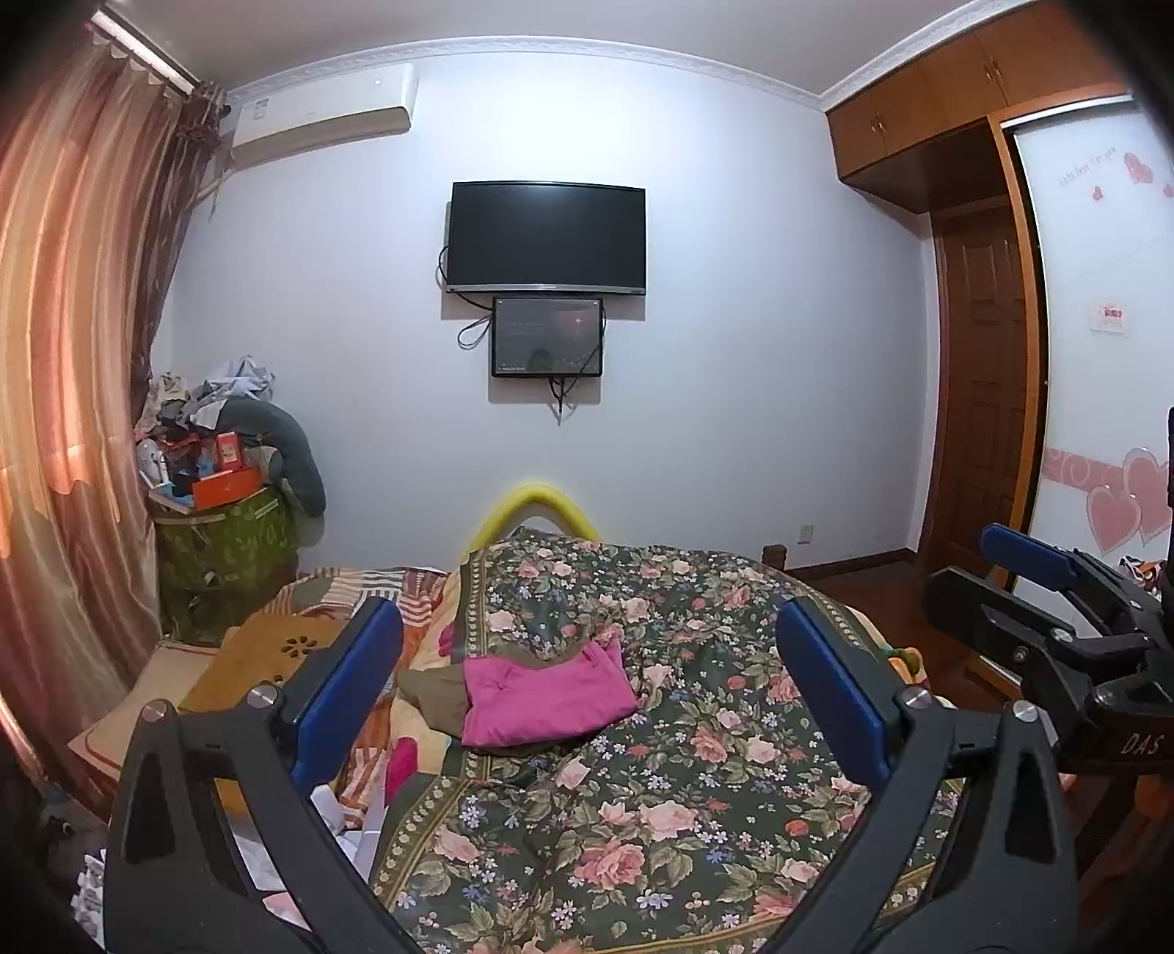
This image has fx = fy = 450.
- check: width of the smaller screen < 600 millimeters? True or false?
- true
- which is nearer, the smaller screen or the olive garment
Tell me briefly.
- Closer: the olive garment
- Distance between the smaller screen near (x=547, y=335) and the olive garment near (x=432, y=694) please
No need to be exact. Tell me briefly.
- About 1265 millimeters apart.
